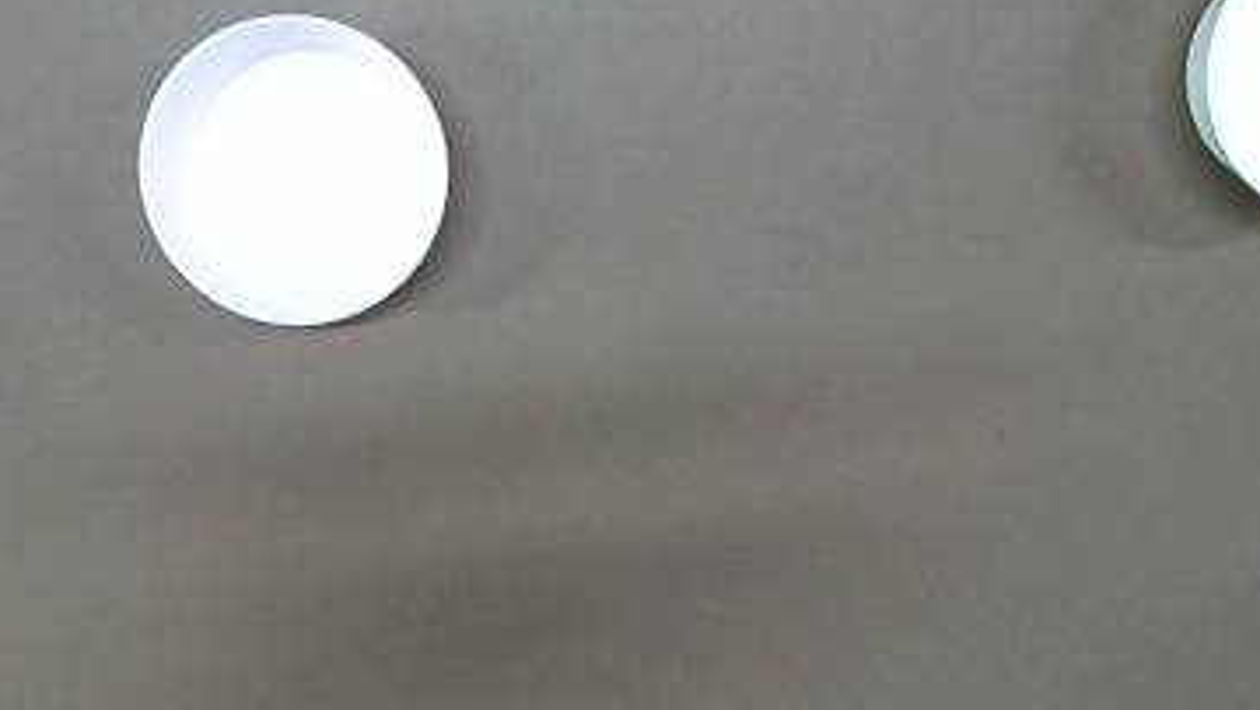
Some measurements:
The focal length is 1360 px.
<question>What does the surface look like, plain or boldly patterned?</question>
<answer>plain, with soft darker bands</answer>
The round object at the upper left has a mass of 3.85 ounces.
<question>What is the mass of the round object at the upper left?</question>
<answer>The round object at the upper left has a mass of 3.85 ounces.</answer>
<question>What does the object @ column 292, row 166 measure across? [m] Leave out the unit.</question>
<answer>0.123</answer>
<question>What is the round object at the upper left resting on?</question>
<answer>a plain grey-brown surface</answer>
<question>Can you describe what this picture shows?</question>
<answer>A round white dish-like object sits on a plain grey-brown surface, with part of another pale object cut off at the top right edge.</answer>
